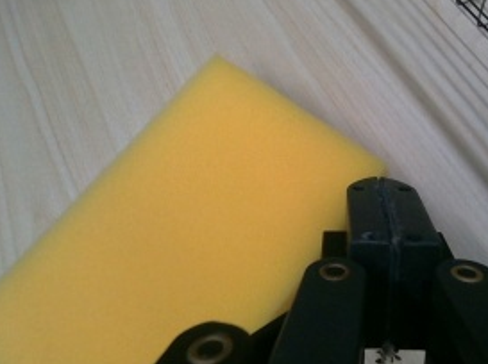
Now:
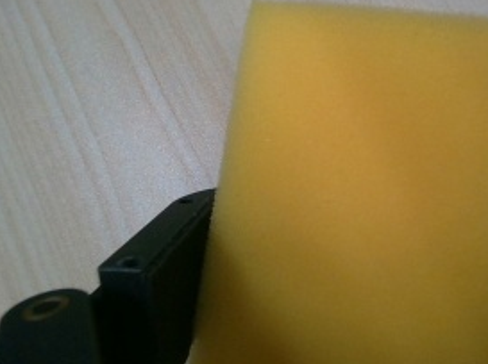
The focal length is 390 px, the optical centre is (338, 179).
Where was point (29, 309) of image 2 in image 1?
on the gripper
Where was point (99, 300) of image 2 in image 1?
on the gripper
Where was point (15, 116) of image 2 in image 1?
out of view
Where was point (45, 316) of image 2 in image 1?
on the gripper
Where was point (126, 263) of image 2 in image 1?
on the gripper
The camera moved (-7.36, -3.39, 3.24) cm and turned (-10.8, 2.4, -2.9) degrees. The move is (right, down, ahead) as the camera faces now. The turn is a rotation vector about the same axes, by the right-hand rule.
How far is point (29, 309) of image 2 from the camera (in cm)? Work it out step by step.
Match in image 1: it moves with the camera, so can't triangulate
Depth ≈ 5.8 cm
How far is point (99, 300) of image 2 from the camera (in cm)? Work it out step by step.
Match in image 1: it moves with the camera, so can't triangulate
Depth ≈ 6.1 cm
